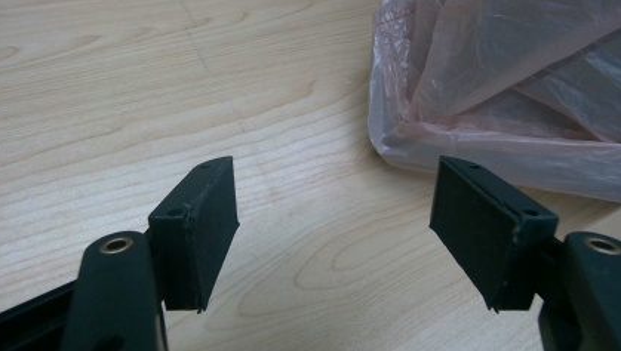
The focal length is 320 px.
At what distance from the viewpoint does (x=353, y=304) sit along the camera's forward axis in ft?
0.521

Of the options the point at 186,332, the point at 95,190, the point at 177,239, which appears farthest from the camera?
the point at 95,190

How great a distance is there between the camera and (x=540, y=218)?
0.228 feet

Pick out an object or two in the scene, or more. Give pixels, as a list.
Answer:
- bag [506, 94]

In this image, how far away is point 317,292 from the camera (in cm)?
15.9

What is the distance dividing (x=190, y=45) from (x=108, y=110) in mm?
81

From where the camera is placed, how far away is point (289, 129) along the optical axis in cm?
21.3

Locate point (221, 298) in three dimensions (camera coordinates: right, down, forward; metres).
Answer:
(-0.042, 0.058, 0.152)

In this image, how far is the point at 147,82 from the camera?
8.57 inches

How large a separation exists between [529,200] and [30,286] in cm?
19.5

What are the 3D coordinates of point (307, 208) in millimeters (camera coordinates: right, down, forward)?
(-2, 19, 184)

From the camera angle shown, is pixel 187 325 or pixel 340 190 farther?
pixel 340 190

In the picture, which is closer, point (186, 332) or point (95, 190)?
point (186, 332)

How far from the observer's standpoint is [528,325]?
0.165 metres

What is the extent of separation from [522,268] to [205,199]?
0.077m

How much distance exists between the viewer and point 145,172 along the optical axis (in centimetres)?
18.1

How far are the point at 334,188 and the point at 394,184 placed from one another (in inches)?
1.56

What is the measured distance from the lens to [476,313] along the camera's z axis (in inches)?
6.50
